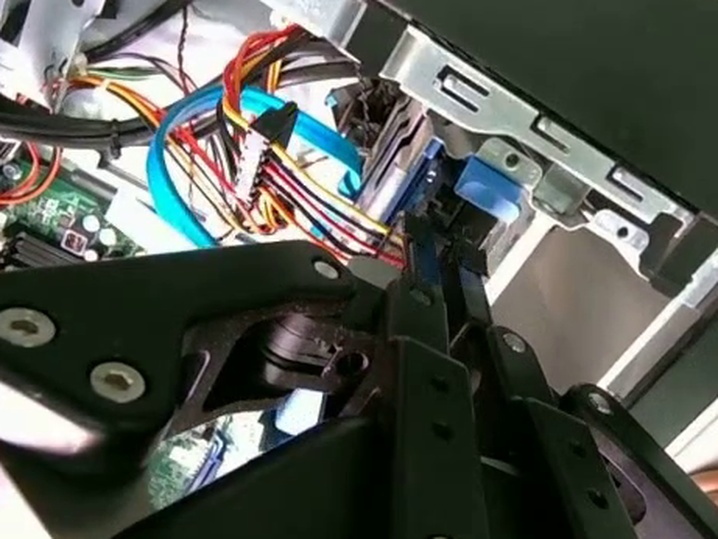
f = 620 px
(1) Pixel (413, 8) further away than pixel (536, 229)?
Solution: nope
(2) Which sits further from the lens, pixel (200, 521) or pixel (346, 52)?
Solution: pixel (346, 52)
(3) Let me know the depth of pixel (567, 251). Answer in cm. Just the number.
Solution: 27.5
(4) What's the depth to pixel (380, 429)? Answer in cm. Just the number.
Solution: 8.7
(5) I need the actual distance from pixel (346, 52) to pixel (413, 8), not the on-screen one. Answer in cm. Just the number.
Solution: 1.7
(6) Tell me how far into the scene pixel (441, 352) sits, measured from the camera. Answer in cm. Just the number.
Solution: 10.7
